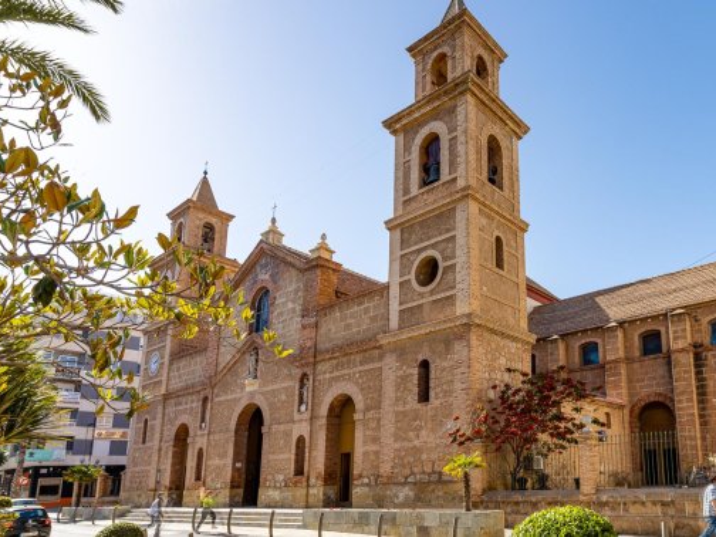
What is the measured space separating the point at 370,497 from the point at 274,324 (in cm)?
884

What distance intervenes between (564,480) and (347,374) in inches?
299

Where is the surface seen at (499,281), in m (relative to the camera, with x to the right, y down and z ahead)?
(4.35, 0.41, 21.02)

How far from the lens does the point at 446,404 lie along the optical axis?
752 inches

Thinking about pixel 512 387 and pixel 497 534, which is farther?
pixel 512 387

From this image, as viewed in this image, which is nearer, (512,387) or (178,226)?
(512,387)

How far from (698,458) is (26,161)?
26.4 metres

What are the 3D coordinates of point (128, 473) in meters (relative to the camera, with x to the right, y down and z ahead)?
(-11.20, 10.02, 33.67)

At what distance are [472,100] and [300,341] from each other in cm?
1051

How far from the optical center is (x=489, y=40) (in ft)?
76.7

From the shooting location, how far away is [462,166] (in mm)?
21018

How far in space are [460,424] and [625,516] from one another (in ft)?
16.0

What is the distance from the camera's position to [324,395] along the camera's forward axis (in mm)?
23535

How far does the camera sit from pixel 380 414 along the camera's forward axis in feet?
69.9

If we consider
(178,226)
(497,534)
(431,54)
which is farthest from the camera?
(178,226)

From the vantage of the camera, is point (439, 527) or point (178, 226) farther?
point (178, 226)

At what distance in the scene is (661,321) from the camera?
27713 mm

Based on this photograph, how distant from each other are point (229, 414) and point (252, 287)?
527 centimetres

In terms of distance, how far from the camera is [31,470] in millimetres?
52210

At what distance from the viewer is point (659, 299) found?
28692mm

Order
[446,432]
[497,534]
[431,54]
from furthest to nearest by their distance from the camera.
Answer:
[431,54] → [446,432] → [497,534]

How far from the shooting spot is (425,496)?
62.2ft

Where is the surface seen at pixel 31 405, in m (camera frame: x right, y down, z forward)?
(-4.83, 2.03, 10.24)
